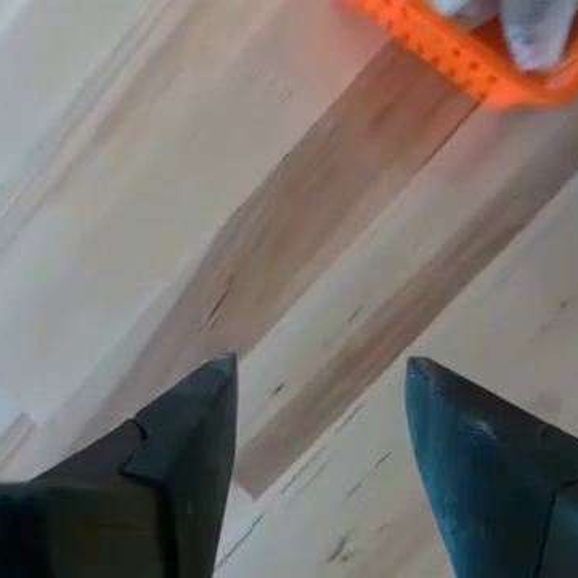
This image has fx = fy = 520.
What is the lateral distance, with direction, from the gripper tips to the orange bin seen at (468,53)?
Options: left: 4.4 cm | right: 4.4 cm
right: 4.4 cm

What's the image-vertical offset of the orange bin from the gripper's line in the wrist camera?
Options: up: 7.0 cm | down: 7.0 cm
up: 7.0 cm

